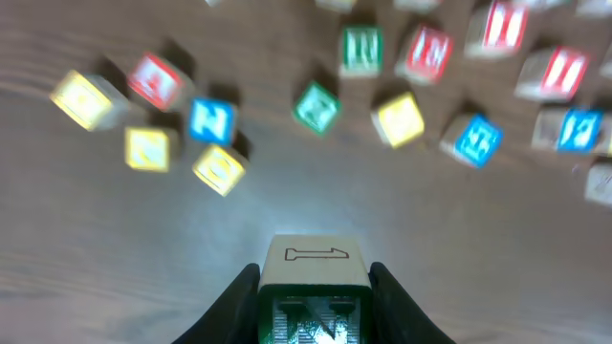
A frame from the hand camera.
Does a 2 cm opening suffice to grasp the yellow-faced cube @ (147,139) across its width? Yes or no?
No
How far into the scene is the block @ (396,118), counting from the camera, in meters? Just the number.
0.245
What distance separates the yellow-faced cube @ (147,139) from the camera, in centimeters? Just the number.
24.0
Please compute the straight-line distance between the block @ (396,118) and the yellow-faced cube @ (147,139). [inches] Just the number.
7.7
